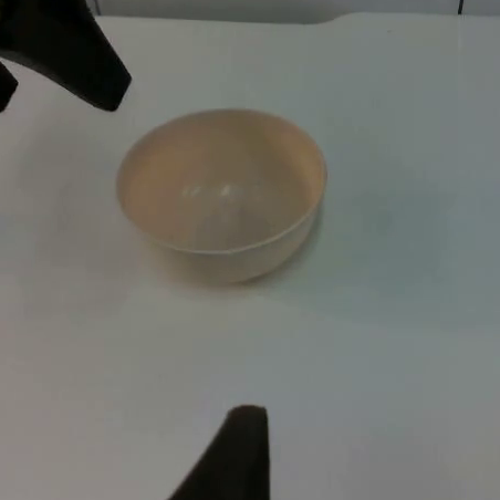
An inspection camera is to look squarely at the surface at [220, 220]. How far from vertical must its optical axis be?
about 1°
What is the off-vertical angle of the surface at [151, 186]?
about 17°
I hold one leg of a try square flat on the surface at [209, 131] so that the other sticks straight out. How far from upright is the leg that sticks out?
about 78°
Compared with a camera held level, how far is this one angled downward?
about 48°
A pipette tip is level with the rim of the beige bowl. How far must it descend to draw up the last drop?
about 6.9cm
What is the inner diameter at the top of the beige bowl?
about 13.1cm
